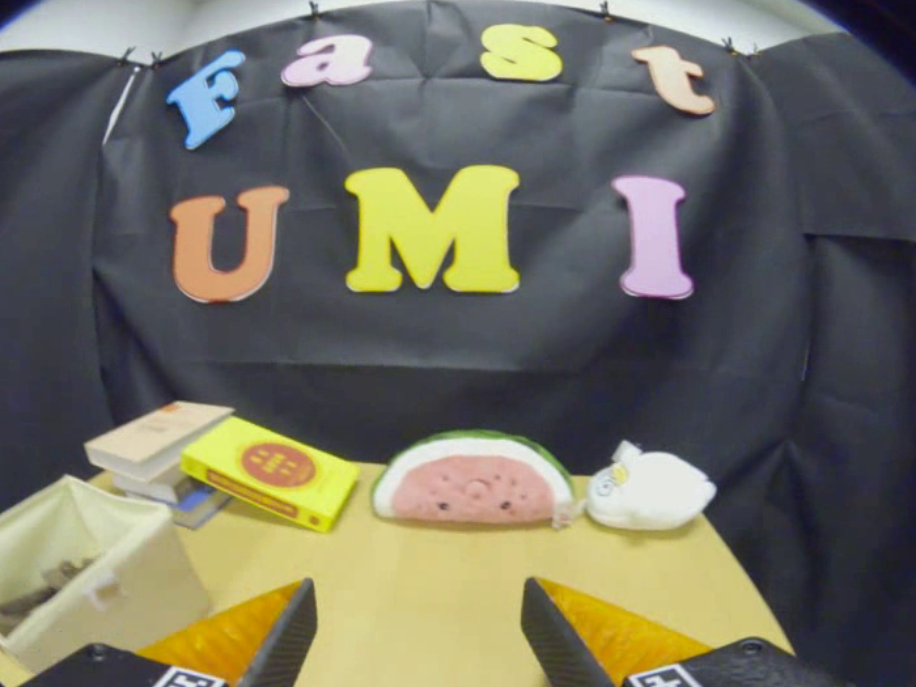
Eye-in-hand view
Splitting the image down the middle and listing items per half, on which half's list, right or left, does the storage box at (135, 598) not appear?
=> right
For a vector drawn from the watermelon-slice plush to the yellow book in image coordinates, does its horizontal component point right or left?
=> left
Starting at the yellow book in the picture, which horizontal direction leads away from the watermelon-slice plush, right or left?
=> left
